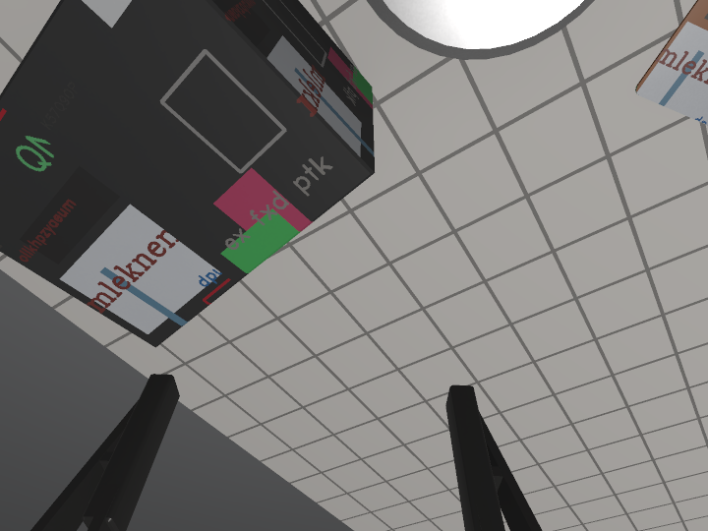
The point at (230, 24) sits 10 cm from the camera.
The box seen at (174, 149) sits 12 cm from the camera.
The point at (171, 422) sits 176 cm from the camera.
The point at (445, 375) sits 29 cm from the camera.
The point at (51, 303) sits 26 cm from the camera.
